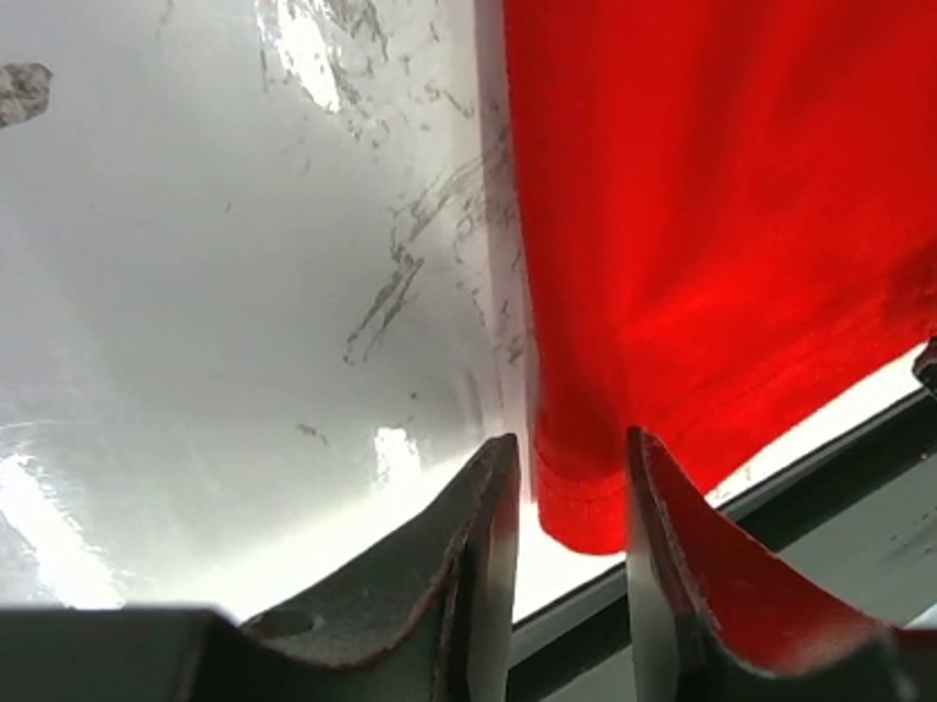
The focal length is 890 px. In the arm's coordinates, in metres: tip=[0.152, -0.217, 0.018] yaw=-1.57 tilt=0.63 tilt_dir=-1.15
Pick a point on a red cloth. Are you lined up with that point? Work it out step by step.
Red cloth: at (843, 44)
Spot straight below the gripper: (542, 423)
Offset right in the image ≈ 0.062 m
Offset up in the image ≈ 0.055 m
Image right, in the arm's axes = (cos(yaw), sin(yaw)) = (cos(-1.57), sin(-1.57)) = (0.001, -1.000)
Image up, in the arm's axes = (-sin(yaw), cos(yaw)) = (1.000, 0.001)
Move = offset right × image right + offset up × image up = 0.062 × (0.001, -1.000) + 0.055 × (1.000, 0.001) = (0.055, -0.062) m
Target = tip + move = (0.152, -0.217) + (0.055, -0.062) = (0.207, -0.279) m
Length of the move = √(0.055² + (-0.062)²) = 0.083 m
Lined up (within 0.02 m)? 0.083 ≥ 0.02, so no
